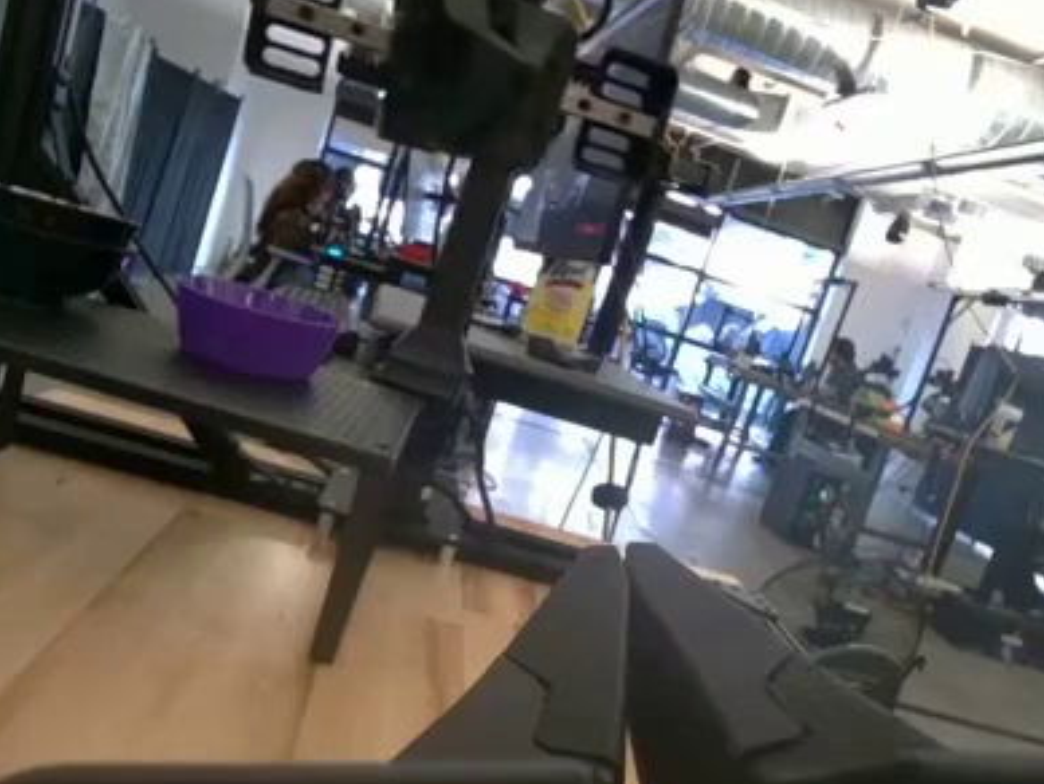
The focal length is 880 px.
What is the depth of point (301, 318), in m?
0.613
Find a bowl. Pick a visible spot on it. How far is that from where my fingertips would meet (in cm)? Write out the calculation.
Where the fingertips would meet: at (626, 583), depth ~ 10.9 cm
Bowl: at (256, 331), depth ~ 57.7 cm
Forward = object depth - fingertip depth = 57.7 - 10.9 = 46.8 cm
Right of the fingertips ~ -19.8 cm
Down from the fingertips ~ -8.6 cm
Distance = sqrt(forward**2 + right**2 + down**2) = sqrt(46.8**2 + (-19.8)**2 + (-8.6)**2) = 51.5 cm
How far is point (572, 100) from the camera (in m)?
0.395
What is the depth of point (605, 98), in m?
0.399
